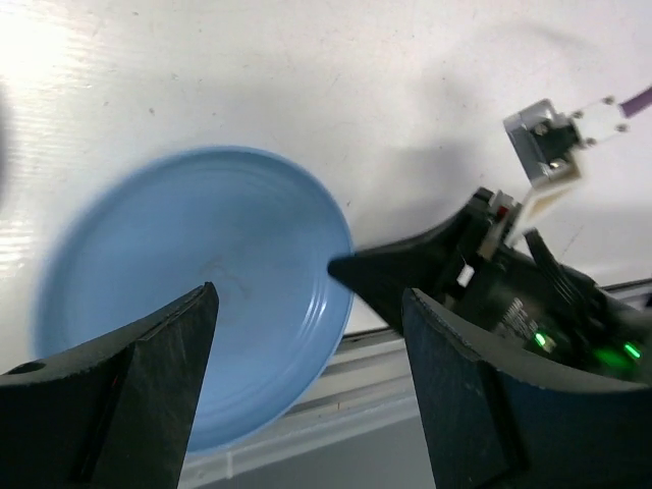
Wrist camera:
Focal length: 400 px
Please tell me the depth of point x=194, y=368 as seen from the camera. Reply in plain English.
It's roughly 12.5cm from the lens.
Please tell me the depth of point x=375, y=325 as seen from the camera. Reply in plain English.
It's roughly 35.4cm from the lens.
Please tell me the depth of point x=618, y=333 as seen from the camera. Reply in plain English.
It's roughly 17.5cm from the lens.
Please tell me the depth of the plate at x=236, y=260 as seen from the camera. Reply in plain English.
It's roughly 27.4cm from the lens.
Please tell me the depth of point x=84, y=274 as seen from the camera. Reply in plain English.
It's roughly 23.0cm from the lens.
